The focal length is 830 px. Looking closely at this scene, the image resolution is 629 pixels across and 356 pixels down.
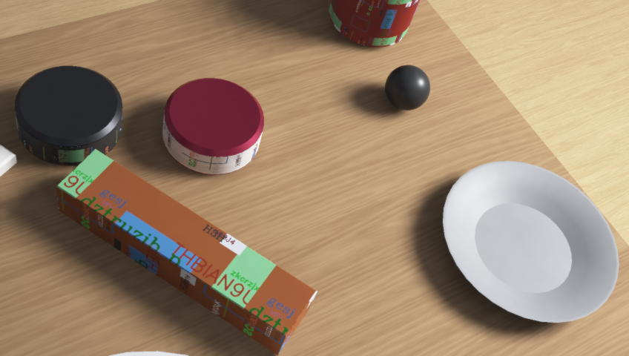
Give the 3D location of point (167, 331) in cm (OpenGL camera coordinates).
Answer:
(-11.0, -11.5, -62.0)

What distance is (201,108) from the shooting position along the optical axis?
27.60 inches

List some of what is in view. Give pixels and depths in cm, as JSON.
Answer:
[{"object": "can", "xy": [68, 114], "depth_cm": 66.9}, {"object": "plate", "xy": [530, 242], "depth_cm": 73.3}, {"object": "ball", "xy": [407, 87], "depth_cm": 76.3}]

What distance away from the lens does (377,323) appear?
660 millimetres

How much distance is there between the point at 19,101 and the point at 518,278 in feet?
1.443

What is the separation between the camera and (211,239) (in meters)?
0.631

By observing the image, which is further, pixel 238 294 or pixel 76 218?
pixel 76 218

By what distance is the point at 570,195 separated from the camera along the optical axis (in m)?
0.756

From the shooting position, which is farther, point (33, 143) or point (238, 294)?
point (33, 143)

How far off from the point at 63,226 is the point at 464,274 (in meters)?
0.324

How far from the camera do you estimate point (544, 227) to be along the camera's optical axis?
2.446ft

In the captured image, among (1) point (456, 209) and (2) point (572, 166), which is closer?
(1) point (456, 209)

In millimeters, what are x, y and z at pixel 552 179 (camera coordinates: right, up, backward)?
(218, -2, -760)

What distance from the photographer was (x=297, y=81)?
788 millimetres

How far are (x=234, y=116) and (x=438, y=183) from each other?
19.6cm

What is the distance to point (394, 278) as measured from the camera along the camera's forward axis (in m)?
0.687

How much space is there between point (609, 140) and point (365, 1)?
138.8 centimetres

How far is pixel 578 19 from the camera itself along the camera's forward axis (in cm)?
223.4
